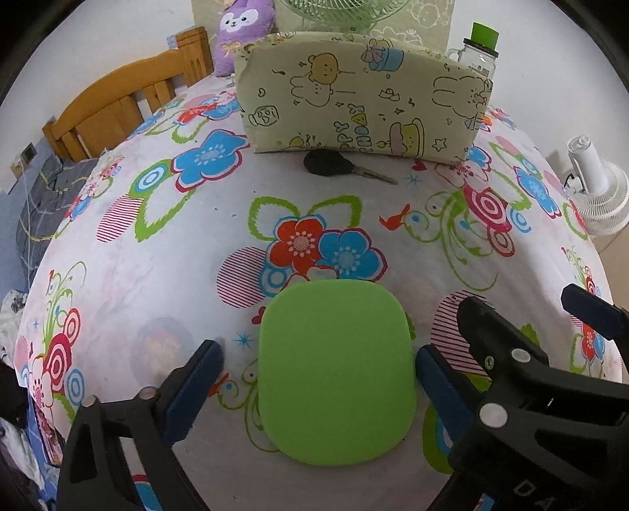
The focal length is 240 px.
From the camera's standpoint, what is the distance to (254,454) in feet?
0.291

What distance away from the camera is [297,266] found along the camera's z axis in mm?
137

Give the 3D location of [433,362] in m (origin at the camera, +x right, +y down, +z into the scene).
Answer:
(0.049, 0.037, 0.089)

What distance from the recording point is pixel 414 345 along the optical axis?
0.376 feet

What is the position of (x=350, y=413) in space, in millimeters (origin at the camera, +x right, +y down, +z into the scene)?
(14, 61, 93)

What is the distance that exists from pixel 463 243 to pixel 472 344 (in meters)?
0.094

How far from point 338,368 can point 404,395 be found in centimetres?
3.4

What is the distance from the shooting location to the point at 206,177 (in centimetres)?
17.7

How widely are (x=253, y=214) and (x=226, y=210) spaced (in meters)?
0.022

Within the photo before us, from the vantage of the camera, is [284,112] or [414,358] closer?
[414,358]

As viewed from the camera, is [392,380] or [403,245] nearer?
[392,380]

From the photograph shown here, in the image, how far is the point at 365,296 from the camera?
120 millimetres

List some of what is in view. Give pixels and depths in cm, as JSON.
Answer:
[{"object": "floral tabletop", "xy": [157, 275], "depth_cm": 13.3}, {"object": "cartoon-print fabric storage box", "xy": [362, 102], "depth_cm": 14.0}]

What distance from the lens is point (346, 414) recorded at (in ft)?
0.304

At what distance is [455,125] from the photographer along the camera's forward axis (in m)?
0.146

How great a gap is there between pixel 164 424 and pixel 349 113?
20.8 cm

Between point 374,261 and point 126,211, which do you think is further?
point 126,211

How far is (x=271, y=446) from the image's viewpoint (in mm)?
91
